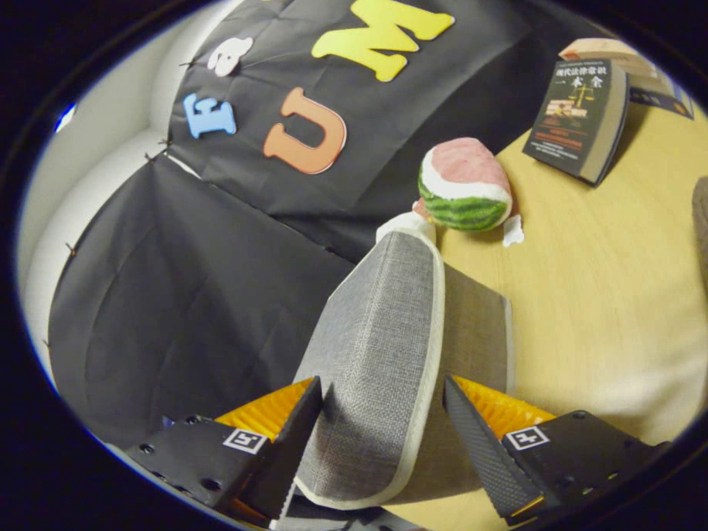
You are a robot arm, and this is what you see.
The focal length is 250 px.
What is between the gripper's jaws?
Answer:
A grey fabric object with pale trim
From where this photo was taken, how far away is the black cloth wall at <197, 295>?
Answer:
91.2 cm
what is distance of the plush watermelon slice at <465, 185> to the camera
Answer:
31.3 cm
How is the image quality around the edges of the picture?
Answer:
The edges are dark and curved, as if seen through a fisheye lens.
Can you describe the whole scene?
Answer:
A wide, round-edged view shows a two-jawed gripper at a grey fabric object with pale trim, on or beside a light wooden table. A watermelon-like plush and some books sit further along the table. Behind them, black cloth is decorated with colourful letters and a small white cutout.
